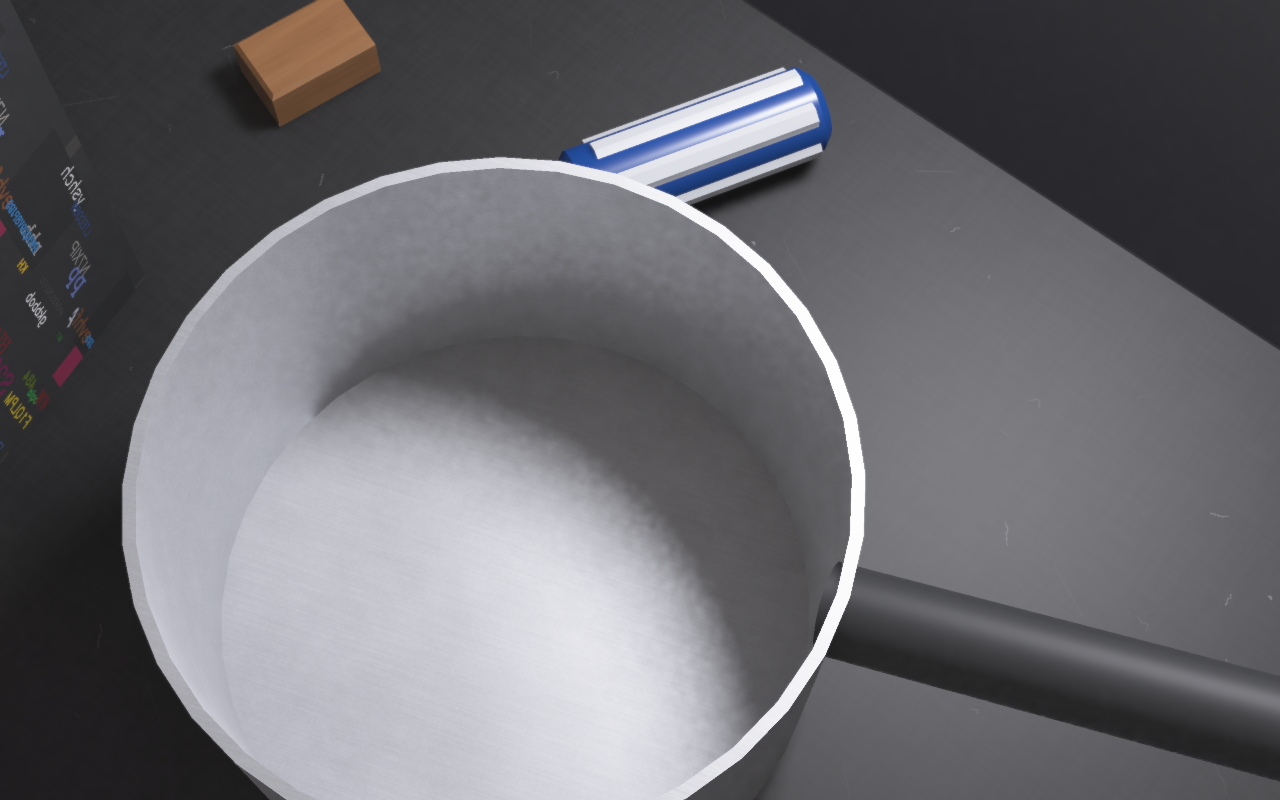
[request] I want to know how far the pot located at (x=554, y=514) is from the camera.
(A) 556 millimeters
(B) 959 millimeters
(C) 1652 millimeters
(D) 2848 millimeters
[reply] A
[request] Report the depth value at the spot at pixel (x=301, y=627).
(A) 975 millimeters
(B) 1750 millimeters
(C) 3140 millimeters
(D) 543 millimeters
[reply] D
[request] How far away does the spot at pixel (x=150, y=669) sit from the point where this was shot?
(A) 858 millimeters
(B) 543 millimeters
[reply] B
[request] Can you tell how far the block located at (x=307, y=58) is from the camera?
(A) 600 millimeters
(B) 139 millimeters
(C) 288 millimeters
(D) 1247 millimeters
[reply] A
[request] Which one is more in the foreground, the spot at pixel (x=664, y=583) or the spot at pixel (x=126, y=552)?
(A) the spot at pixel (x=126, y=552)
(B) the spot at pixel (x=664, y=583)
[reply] A
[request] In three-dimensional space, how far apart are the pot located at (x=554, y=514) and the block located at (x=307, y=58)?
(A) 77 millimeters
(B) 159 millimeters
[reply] B
